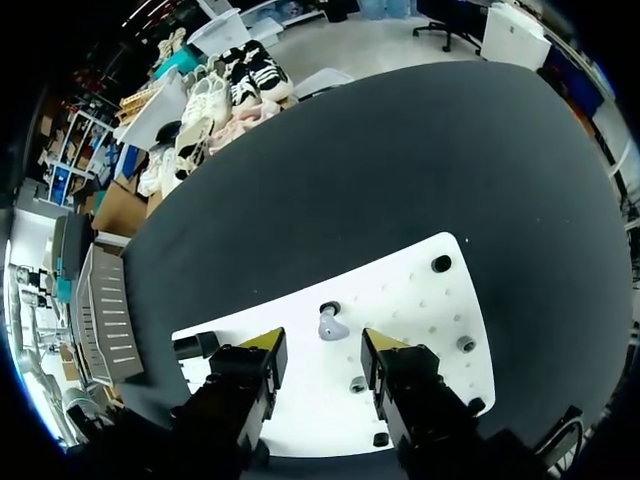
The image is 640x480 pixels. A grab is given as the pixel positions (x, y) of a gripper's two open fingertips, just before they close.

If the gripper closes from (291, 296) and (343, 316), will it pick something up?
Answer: No

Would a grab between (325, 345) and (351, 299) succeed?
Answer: Yes

